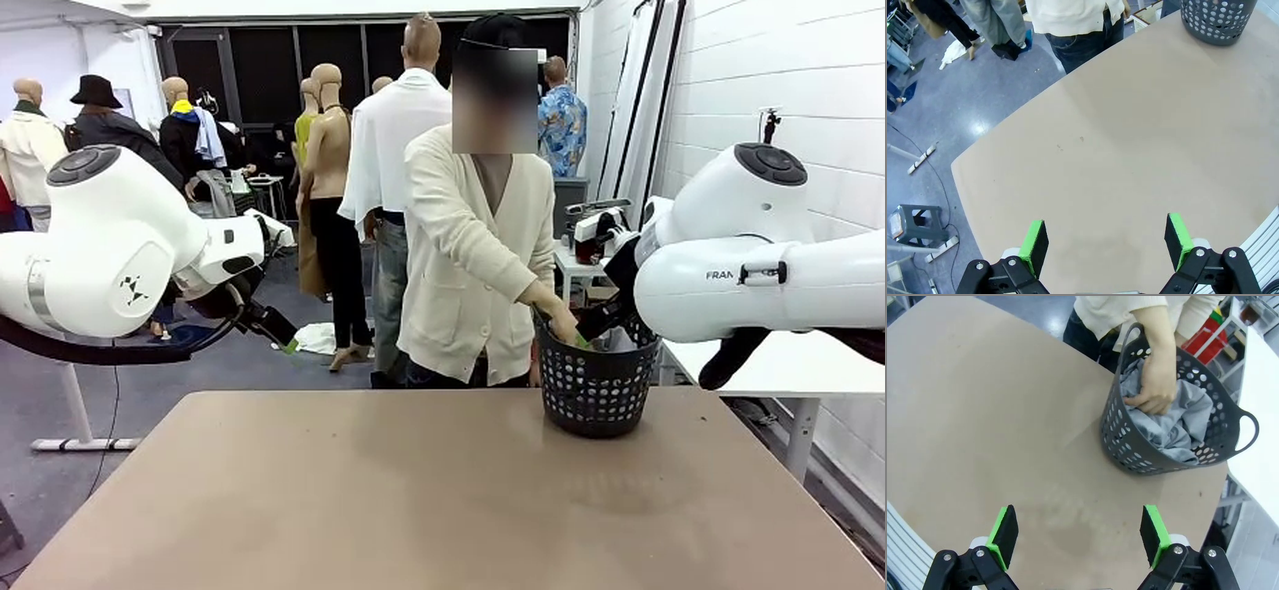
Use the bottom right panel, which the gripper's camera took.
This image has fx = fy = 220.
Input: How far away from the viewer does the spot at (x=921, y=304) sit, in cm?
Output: 50.9 centimetres.
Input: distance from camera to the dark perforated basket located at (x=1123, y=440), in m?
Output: 0.363 metres.
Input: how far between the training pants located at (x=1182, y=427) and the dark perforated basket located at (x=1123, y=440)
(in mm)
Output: 153 millimetres.
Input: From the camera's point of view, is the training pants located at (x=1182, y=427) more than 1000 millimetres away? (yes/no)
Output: No.
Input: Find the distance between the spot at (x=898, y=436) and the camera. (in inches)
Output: 15.4 inches.
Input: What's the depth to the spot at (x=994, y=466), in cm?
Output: 42.7 centimetres.
